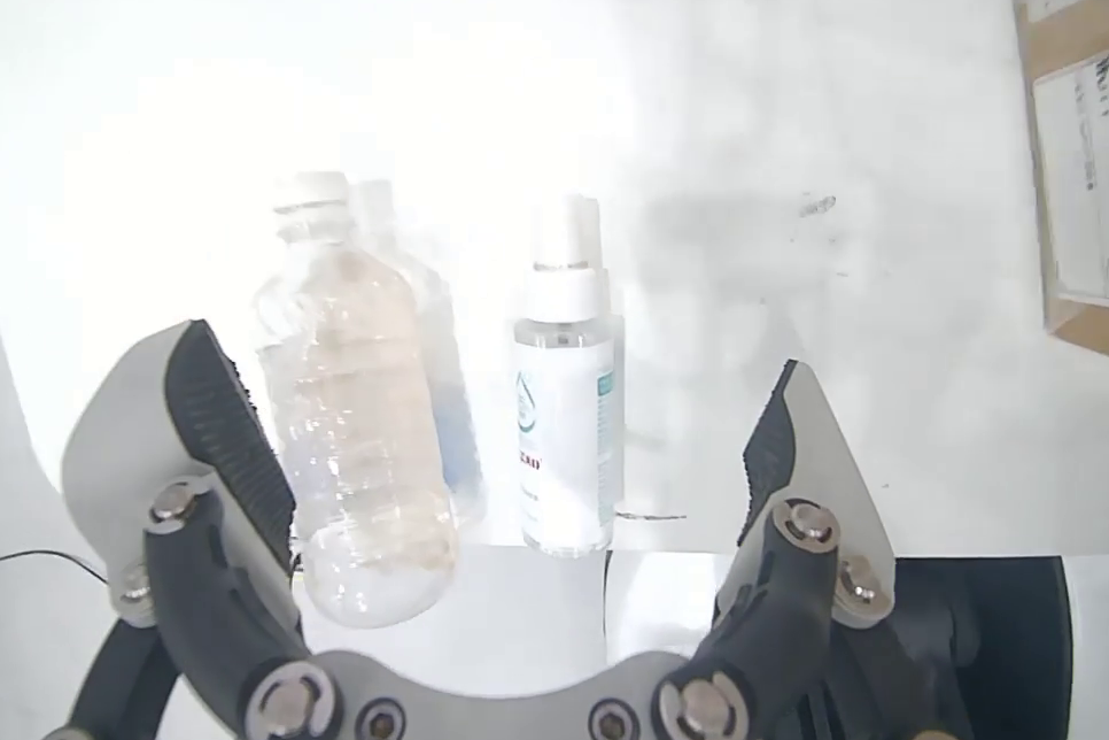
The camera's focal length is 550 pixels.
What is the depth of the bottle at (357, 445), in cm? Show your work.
Actual size ≈ 18.1 cm
Edge pixels: (308, 173), (390, 623)
Size in pixels = √((390 − 308)² + (623 − 173)²) = 457 px
Distance = focal length × actual size ÷ size in pixels = 550 × 18.1 ÷ 457 = 21.8 cm
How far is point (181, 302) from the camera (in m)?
0.276
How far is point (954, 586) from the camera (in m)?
0.583
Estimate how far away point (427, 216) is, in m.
0.237
